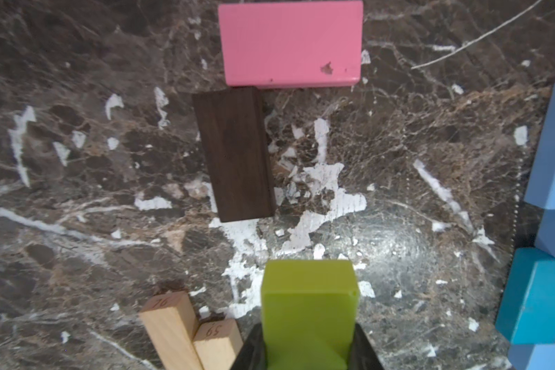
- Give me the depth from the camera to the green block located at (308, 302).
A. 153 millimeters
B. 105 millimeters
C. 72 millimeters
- C
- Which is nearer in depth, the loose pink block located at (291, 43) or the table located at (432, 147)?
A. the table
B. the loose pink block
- B
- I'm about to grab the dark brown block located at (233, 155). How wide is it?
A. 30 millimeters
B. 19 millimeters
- A
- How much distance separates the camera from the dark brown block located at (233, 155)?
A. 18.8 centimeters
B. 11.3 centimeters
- B
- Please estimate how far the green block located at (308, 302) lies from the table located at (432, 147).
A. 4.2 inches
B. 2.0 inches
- A
